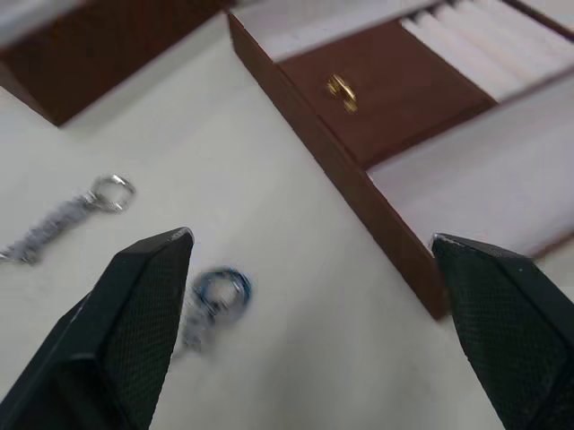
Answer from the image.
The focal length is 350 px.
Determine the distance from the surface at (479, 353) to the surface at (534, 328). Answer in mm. 20 mm
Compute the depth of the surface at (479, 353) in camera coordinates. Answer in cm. About 7.9 cm.
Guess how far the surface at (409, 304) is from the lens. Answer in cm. Roughly 14.6 cm from the viewpoint.
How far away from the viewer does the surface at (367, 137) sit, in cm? Estimated at 15.7 cm.
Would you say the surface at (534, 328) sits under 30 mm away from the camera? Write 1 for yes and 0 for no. 0
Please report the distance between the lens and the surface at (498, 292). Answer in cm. The camera is 7.2 cm from the surface at (498, 292).
